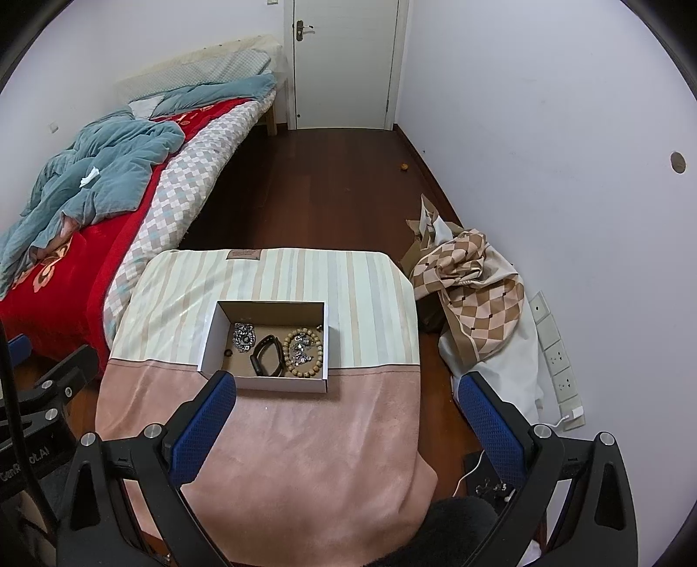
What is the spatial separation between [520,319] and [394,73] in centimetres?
210.9

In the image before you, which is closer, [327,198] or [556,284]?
[556,284]

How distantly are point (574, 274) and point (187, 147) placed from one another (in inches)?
54.84

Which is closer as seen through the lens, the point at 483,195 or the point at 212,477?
the point at 212,477

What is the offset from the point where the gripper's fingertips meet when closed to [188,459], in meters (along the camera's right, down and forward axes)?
(-0.052, 0.016, -0.066)

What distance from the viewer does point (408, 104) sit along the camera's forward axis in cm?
167.1

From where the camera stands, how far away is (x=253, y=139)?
1889mm

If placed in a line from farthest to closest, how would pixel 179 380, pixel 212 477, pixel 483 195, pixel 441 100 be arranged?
pixel 441 100
pixel 483 195
pixel 179 380
pixel 212 477

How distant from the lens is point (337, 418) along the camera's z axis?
362 millimetres

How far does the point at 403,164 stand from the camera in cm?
169.9

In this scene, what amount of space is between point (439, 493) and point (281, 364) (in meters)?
0.667

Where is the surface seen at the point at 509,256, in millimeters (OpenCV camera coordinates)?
(600, -147, 853)

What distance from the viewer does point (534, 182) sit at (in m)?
0.654

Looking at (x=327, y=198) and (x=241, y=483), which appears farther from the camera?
(x=327, y=198)

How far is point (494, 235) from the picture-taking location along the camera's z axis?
37.12 inches

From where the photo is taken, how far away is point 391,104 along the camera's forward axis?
188.1 centimetres

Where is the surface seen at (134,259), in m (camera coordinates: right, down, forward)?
(-0.502, -0.086, 0.485)

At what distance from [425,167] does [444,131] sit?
0.345 metres

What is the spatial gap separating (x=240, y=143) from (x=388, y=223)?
0.843m

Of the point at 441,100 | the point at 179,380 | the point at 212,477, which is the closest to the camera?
the point at 212,477

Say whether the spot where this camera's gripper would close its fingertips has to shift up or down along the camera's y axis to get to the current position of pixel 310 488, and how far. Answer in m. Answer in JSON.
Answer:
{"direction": "down", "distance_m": 0.228}

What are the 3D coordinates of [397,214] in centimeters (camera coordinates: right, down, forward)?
(26.5, -42.7, 135.3)

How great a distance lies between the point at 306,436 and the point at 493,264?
0.767 metres

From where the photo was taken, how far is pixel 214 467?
30.0 centimetres

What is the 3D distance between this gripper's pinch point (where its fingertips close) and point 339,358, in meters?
0.296

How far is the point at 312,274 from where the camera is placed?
513 mm

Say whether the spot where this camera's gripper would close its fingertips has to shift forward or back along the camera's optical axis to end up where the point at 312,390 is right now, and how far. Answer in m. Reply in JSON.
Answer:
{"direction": "forward", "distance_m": 0.240}
